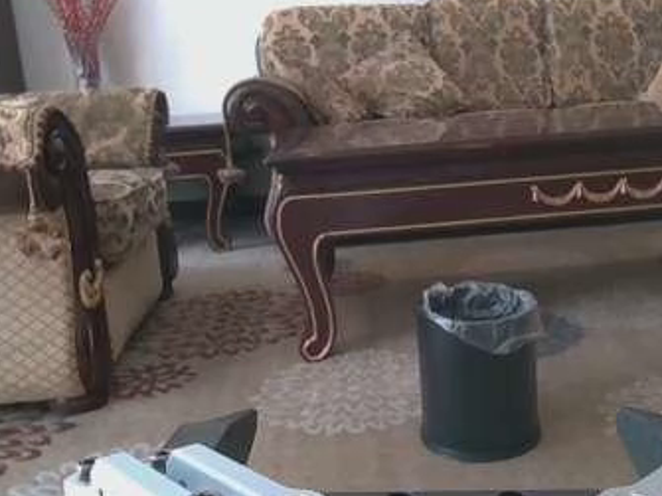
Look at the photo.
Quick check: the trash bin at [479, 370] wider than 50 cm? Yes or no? No.
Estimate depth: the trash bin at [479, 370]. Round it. 134 cm.
